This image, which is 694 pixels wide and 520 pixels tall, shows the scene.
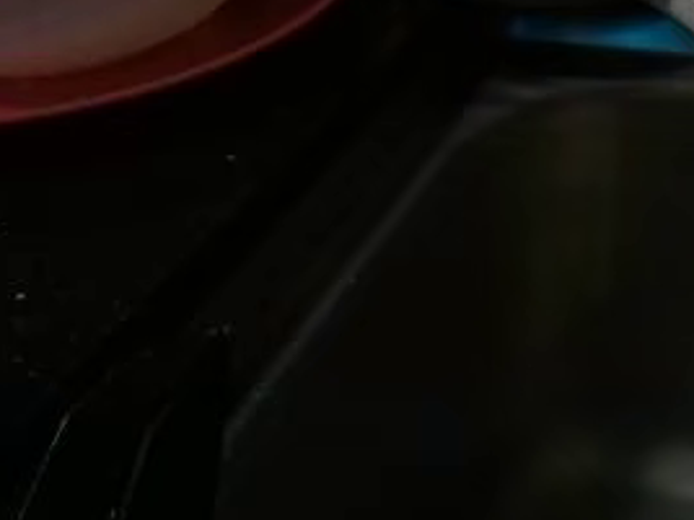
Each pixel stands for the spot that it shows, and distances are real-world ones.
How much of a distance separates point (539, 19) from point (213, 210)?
17.7 centimetres

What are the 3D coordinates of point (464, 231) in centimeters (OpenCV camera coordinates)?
(3.9, -1.0, 34.5)

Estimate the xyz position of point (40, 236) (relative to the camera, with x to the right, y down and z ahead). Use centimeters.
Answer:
(-7.0, -0.6, 24.6)

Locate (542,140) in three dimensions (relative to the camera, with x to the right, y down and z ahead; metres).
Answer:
(0.069, -0.043, 0.364)

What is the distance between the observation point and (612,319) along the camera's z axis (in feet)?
1.300

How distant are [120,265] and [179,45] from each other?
0.109 meters

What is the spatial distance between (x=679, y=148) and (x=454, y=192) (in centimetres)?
9.1

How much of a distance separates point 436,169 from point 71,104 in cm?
11.4

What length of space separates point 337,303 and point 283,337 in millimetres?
23

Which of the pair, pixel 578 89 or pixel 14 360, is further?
pixel 578 89

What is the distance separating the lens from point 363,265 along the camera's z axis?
0.950ft

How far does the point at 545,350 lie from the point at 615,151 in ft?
0.267

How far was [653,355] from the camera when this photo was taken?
1.331 feet

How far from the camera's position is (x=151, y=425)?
84 mm

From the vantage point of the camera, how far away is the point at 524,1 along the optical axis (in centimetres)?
35.9

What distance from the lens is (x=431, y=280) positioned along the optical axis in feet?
1.076

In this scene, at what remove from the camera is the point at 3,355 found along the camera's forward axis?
207 millimetres

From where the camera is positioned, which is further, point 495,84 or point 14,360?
point 495,84

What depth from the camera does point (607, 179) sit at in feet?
1.218

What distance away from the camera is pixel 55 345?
0.209m
